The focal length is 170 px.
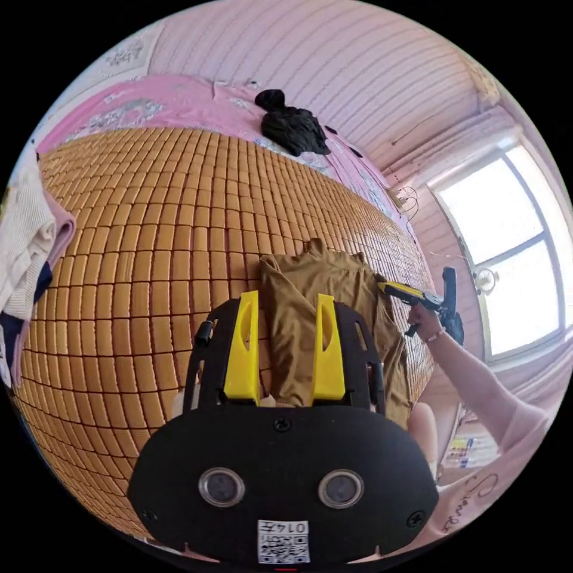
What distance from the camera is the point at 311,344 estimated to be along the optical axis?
0.764 feet

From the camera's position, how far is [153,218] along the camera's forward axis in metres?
0.163

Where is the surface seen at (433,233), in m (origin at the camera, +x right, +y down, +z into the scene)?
(1.461, -0.582, 1.265)

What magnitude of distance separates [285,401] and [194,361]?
147 mm

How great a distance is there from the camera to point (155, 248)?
0.158 m

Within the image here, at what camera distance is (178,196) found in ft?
0.627

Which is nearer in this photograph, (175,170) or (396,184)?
(175,170)

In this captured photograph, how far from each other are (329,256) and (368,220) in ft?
1.144

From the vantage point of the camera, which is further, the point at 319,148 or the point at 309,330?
the point at 319,148

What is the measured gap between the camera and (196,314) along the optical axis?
0.168 metres

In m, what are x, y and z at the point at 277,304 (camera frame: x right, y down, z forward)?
(-0.015, 0.016, 0.205)

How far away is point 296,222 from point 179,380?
0.312 m

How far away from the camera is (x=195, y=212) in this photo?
0.201 meters

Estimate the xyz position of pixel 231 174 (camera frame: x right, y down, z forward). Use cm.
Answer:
(-10.8, -21.7, 25.7)

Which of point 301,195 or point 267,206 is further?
point 301,195

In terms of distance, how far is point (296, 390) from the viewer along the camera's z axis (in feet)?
0.613

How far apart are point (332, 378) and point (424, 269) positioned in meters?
1.240

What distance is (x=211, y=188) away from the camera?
226mm

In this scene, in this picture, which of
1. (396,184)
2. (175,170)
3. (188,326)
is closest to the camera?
(188,326)

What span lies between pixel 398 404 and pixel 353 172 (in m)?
0.978

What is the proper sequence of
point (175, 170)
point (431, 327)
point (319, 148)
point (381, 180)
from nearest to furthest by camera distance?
point (175, 170), point (431, 327), point (319, 148), point (381, 180)

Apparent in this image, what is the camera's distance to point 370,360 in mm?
73

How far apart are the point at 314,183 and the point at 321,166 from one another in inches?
6.12
